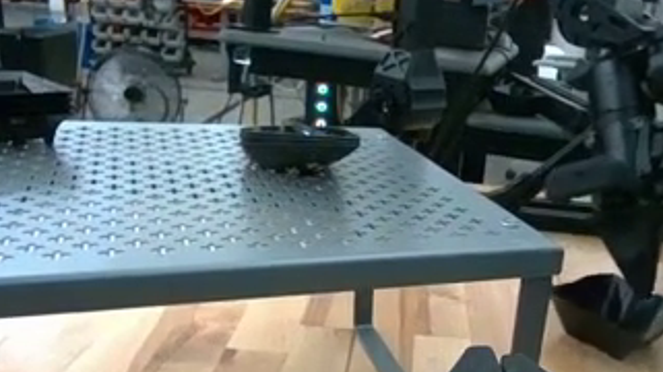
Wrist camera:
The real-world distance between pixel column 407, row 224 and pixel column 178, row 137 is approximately 6.8 inches.
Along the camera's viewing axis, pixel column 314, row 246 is 10.6 inches out.
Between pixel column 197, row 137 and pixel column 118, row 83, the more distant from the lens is pixel column 118, row 83.
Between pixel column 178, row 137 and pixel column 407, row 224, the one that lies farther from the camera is pixel column 178, row 137.
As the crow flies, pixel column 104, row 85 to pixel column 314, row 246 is 145.1 inches.
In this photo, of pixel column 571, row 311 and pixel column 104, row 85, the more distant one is pixel column 104, row 85.
